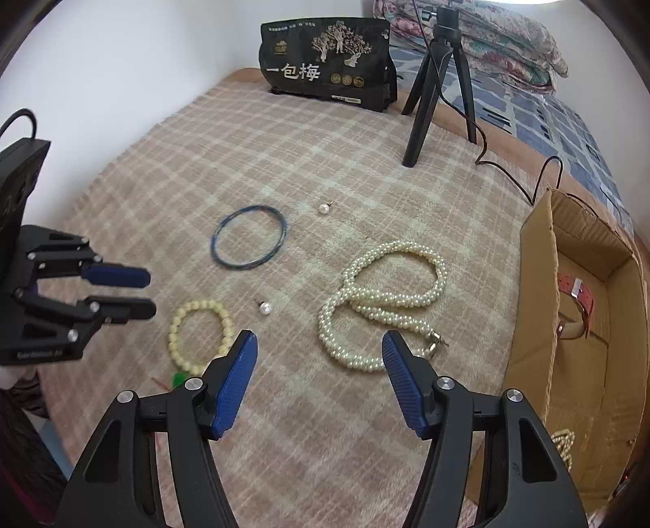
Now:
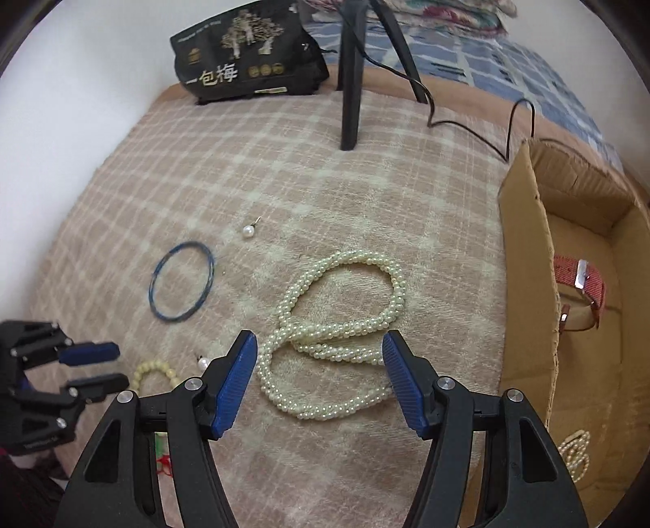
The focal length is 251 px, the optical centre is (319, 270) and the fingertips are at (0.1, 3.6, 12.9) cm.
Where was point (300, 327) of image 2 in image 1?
[363, 289]
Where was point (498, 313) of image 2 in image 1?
[510, 314]
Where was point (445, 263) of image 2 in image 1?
[476, 268]
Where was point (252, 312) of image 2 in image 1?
[318, 273]
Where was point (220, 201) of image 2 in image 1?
[297, 180]
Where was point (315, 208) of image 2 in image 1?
[381, 205]
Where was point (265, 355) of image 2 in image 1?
[329, 307]
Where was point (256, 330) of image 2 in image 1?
[321, 288]
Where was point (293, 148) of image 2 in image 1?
[365, 154]
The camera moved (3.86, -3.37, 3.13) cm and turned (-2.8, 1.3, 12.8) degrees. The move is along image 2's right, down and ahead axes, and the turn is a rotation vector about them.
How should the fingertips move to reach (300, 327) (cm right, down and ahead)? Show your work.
Same point in image 1: (363, 289)
Lens distortion: small
Without the rotation = (363, 289) rotated by (2.8, -1.3, -12.8) degrees = (359, 267)
Shift in y = 267 − 327 = -60 px
Pixels from centre = 267 − 270 = -3 px
Depth = (focal length × move down − pixels from centre × move ahead) ÷ shift = (251 × (-3.37) − (-3) × 3.13) ÷ (-60) = (-845.87 − (-9.39)) ÷ (-60) = -836.48 ÷ (-60) = 13.9 cm
Right of the camera ≈ -1.1 cm
Down from the camera ≈ 3.3 cm
Offset = (right, down, depth) − fingertips = (-1.1, 3.3, 13.9) − (0.1, 3.6, 12.9) = (-1.2, -0.3, 1.0) cm
Would closing now pinch that exact spot? maybe
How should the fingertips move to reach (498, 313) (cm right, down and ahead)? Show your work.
Same point in image 1: (510, 314)
Lens distortion: too large to triangulate
Depth ≈ 12.7 cm
Right of the camera ≈ 11.3 cm
Down from the camera ≈ 2.7 cm
Offset = (right, down, depth) − fingertips = (11.3, 2.7, 12.7) − (0.1, 3.6, 12.9) = (11.2, -0.9, -0.2) cm
Would closing now pinch that exact spot? no
